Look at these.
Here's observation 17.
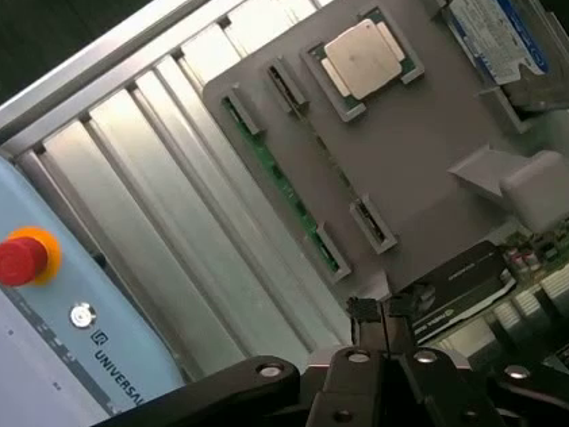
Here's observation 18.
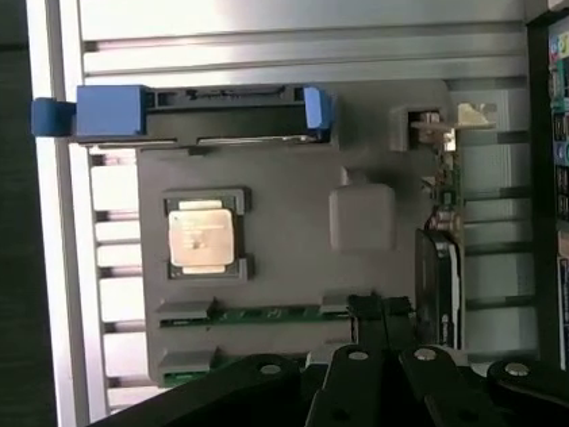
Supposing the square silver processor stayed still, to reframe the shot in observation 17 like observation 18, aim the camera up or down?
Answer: Up.
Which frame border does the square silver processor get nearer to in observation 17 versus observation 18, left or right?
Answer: Right.
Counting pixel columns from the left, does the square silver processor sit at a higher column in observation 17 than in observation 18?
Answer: Yes.
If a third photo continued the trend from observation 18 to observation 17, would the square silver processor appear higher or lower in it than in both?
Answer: Higher.
